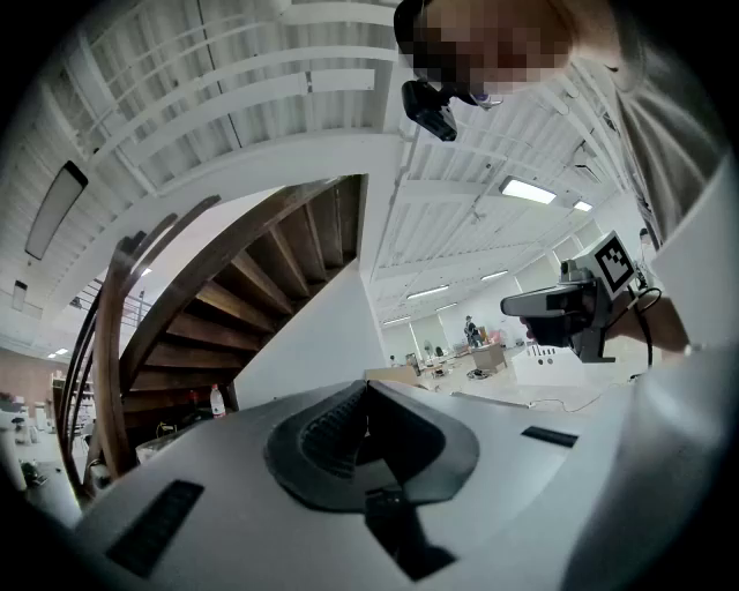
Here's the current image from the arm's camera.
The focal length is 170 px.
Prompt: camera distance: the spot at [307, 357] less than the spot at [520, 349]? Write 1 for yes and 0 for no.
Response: 1

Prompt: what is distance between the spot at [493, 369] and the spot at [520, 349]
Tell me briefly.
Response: Best guess: 6.0 feet.

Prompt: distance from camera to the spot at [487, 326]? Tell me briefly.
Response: 16.5 feet or so.

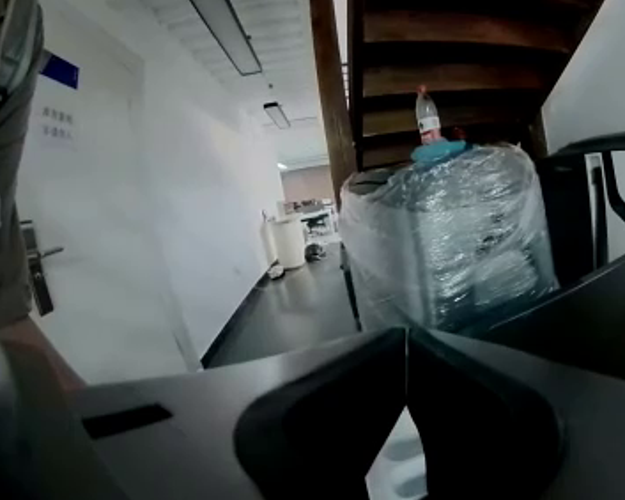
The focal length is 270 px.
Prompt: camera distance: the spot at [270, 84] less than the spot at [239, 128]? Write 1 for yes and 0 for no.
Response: 1

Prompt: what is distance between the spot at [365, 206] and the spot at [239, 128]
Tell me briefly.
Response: Best guess: 12.0 feet.

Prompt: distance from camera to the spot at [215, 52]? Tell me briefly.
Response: 7.5 feet or so.

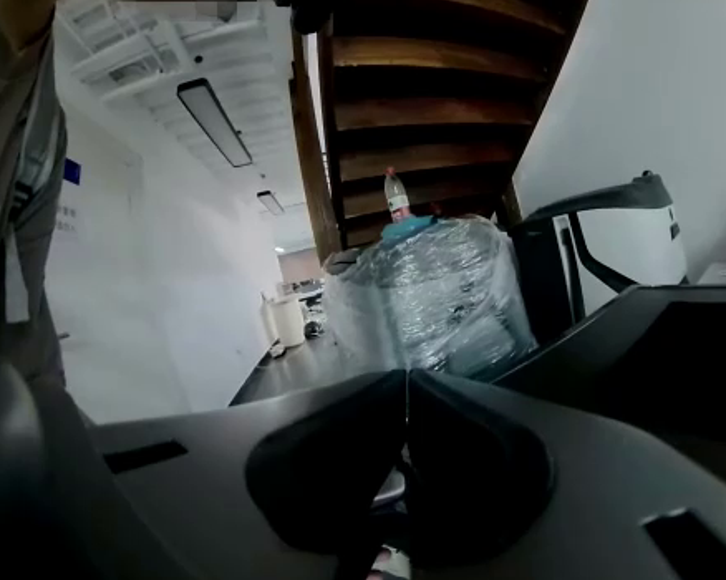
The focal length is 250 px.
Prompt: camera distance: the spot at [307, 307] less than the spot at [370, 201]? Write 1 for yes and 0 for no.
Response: 0

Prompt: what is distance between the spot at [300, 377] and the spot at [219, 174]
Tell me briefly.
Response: Best guess: 8.8 feet.

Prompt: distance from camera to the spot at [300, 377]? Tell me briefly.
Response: 8.9 feet or so.

